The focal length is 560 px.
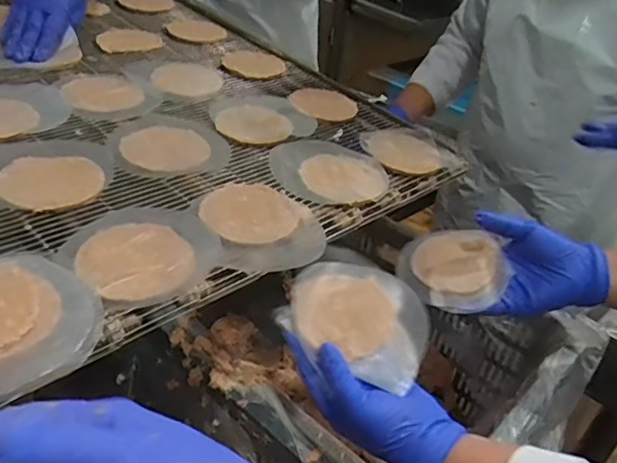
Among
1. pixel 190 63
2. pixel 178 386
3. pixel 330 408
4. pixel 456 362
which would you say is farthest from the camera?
pixel 456 362

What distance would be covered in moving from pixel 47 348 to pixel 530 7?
0.781 metres

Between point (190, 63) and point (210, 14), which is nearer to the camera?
point (190, 63)

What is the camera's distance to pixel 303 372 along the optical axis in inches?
18.22

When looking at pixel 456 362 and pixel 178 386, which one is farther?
pixel 456 362

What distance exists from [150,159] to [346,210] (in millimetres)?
199

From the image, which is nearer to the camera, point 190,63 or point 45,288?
point 45,288

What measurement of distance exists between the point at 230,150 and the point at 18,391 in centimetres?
33.0

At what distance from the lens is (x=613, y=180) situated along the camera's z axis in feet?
2.619

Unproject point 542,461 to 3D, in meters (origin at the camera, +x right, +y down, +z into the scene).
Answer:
(0.156, 0.154, 0.377)

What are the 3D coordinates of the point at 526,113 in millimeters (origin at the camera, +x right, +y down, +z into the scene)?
(327, -178, 847)

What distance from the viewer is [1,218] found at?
1.457 ft

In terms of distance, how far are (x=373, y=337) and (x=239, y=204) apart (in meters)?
0.169

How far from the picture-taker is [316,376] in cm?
44.8

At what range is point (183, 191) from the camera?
523 millimetres

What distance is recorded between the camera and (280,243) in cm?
48.1

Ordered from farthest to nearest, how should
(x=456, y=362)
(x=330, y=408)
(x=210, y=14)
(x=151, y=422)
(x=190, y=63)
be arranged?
(x=210, y=14) → (x=456, y=362) → (x=190, y=63) → (x=330, y=408) → (x=151, y=422)

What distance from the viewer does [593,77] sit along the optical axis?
76.7 centimetres

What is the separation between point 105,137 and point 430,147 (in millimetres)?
363

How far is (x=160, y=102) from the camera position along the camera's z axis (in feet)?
2.126

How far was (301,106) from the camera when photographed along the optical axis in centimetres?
69.5

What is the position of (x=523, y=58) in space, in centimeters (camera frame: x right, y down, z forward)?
(31.3, -25.1, 82.0)

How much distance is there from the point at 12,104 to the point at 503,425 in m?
0.598
